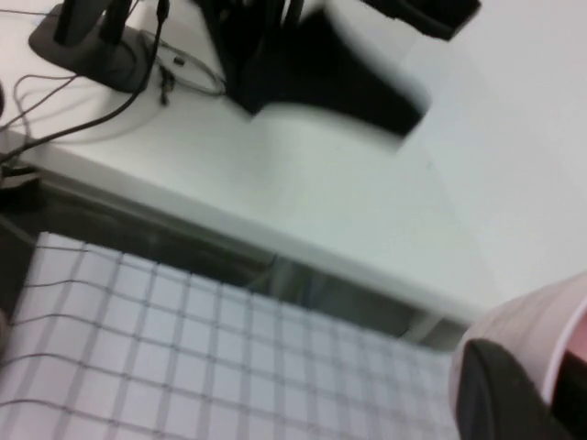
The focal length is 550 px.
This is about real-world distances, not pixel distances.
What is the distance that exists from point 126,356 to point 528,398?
1.447 ft

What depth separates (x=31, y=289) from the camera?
19.27 inches

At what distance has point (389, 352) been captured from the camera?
657 millimetres

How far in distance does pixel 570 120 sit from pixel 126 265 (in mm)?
598

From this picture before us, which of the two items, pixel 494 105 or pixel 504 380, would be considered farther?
pixel 494 105

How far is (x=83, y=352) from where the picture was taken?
1.530 feet

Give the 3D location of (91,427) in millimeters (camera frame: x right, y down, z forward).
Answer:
(-148, 153, 424)

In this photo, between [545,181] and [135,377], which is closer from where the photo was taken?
[135,377]

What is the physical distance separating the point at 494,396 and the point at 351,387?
1.702ft

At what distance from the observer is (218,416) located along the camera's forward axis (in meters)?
0.487

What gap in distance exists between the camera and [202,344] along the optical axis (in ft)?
1.759

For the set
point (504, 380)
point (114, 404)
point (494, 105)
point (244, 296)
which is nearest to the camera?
point (504, 380)

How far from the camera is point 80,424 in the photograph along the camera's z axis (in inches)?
16.62

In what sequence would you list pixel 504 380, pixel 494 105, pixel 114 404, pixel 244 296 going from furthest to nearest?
pixel 494 105 > pixel 244 296 > pixel 114 404 > pixel 504 380

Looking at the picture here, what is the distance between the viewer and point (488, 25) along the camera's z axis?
0.914 metres

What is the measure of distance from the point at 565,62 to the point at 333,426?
58.6cm

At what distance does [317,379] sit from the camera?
57.4 centimetres

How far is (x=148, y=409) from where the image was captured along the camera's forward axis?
46.0 centimetres

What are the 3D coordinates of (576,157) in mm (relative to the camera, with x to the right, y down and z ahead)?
(377, -90, 726)

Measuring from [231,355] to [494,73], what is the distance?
0.631 metres

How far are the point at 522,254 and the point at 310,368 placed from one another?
36.8 centimetres

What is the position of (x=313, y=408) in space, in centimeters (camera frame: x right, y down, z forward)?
(2.7, 17.8, 54.3)

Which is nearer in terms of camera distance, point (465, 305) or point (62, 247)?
point (62, 247)
